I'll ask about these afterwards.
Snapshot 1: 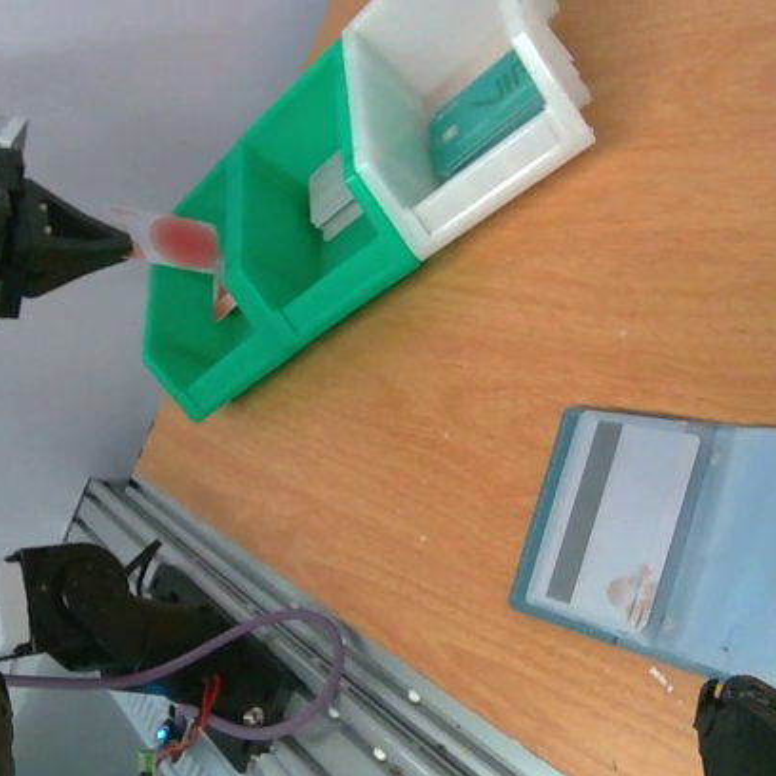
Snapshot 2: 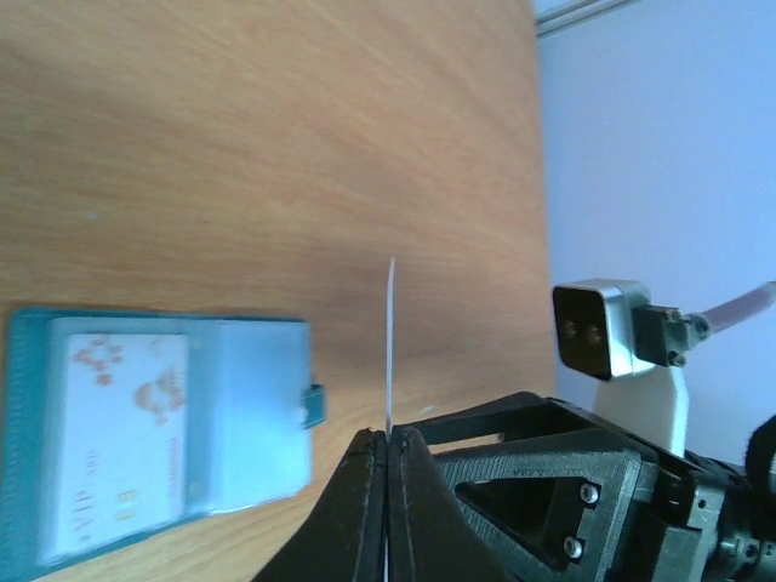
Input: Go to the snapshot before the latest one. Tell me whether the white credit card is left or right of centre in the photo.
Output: Right.
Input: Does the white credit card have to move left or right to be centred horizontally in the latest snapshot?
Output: Right.
